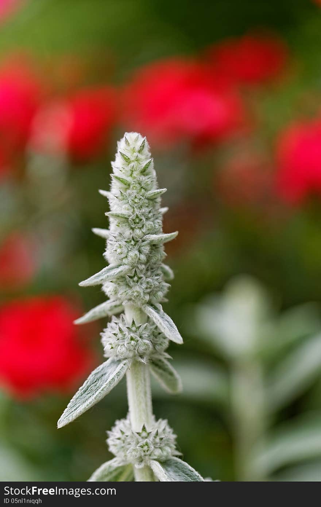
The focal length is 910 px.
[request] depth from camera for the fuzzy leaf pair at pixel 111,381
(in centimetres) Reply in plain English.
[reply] In this image, the depth of the fuzzy leaf pair at pixel 111,381 is roughly 33.6 centimetres.
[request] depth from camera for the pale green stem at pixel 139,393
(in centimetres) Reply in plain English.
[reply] In this image, the depth of the pale green stem at pixel 139,393 is roughly 35.4 centimetres.
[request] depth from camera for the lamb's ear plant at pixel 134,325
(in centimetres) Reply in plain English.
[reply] In this image, the depth of the lamb's ear plant at pixel 134,325 is roughly 35.5 centimetres.
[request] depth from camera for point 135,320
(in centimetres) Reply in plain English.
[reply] In this image, the depth of point 135,320 is roughly 35.7 centimetres.
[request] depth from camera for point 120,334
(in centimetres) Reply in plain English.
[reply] In this image, the depth of point 120,334 is roughly 35.8 centimetres.
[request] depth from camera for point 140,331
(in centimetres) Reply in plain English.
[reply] In this image, the depth of point 140,331 is roughly 35.4 centimetres.
